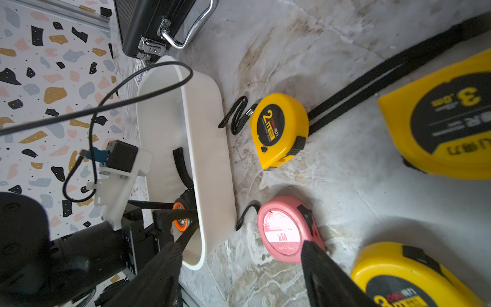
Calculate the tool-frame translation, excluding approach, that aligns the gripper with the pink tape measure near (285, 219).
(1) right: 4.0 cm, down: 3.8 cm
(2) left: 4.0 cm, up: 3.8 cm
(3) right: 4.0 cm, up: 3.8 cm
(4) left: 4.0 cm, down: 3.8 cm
1
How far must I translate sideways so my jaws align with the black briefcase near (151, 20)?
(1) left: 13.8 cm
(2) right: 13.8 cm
1
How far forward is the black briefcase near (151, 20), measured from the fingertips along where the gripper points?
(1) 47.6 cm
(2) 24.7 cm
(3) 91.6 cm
2
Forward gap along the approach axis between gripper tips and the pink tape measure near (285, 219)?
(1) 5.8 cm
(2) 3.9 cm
1
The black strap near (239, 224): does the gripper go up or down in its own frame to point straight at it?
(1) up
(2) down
2
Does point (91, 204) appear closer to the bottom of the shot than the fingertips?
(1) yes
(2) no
2
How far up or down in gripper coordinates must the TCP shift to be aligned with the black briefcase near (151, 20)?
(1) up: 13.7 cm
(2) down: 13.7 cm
1
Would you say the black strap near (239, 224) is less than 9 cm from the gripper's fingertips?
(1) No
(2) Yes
1
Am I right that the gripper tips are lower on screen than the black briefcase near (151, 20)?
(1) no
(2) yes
2
